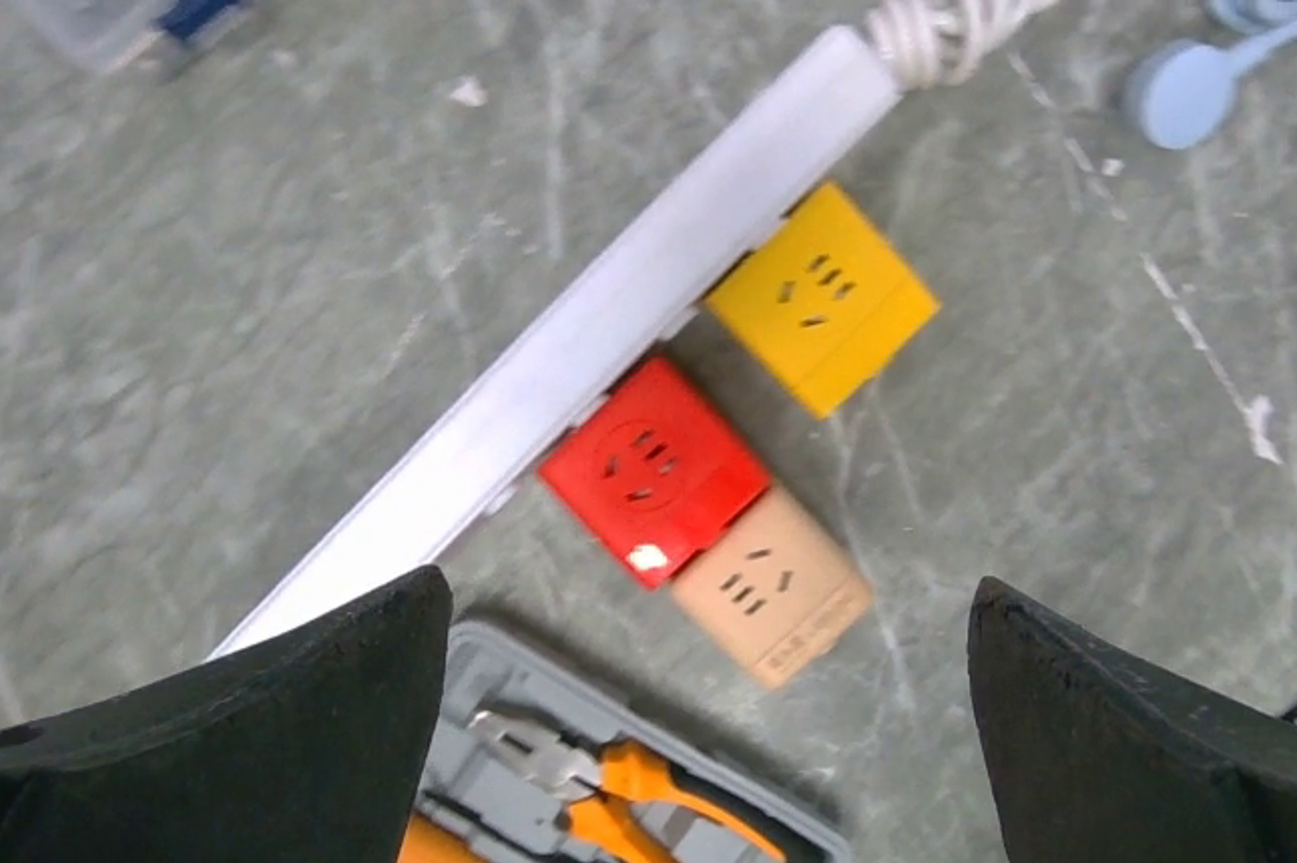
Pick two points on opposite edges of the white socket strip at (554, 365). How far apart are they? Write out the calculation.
True size ≈ 3.1 cm
Endpoints: (523, 334), (592, 404)
Size in the image = √((592 - 523)² + (404 - 334)²) = 98 px
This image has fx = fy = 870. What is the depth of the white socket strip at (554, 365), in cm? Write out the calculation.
Depth = focal length × true size / size in the image = 870 × 3.1 / 98 = 27.5 cm
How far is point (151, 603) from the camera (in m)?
0.35
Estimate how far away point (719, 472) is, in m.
0.30
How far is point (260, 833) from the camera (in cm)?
8.9
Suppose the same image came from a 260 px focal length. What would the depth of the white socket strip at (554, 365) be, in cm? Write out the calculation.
Depth = focal length × true size / size in the image = 260 × 3.1 / 98 = 8.2 cm
